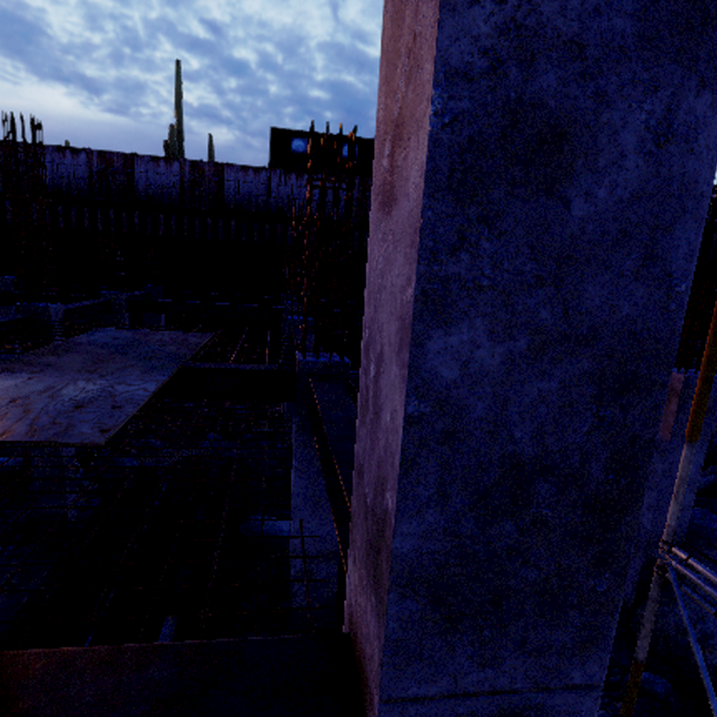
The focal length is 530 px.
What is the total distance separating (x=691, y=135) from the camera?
3.58ft

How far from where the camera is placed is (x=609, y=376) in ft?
3.78

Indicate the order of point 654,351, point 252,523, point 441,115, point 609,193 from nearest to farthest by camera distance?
point 441,115
point 609,193
point 654,351
point 252,523

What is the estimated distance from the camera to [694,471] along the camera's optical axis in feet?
23.4

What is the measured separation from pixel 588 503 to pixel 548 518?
10 centimetres

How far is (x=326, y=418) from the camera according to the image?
427 centimetres

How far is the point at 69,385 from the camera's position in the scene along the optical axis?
15.3ft

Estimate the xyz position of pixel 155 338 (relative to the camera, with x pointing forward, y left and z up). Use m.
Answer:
(7.75, 2.88, 0.24)

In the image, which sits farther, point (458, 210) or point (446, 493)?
point (446, 493)

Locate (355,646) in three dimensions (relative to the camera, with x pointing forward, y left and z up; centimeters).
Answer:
(157, 1, -90)

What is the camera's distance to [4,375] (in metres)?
4.88

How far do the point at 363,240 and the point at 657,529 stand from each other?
20.3m

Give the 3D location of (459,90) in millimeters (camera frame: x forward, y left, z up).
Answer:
(1015, -185, 474)

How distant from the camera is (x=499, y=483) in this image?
1.16 meters

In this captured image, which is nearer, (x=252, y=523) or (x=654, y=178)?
(x=654, y=178)

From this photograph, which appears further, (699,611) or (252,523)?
(252,523)

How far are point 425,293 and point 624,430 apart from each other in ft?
1.86

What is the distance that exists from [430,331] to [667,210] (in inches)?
21.5

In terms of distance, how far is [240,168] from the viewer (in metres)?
26.6

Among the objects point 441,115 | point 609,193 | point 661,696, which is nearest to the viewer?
point 441,115

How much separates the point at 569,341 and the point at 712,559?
3953 mm

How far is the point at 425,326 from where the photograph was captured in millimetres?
1074

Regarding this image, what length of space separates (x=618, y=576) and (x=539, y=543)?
0.24 m
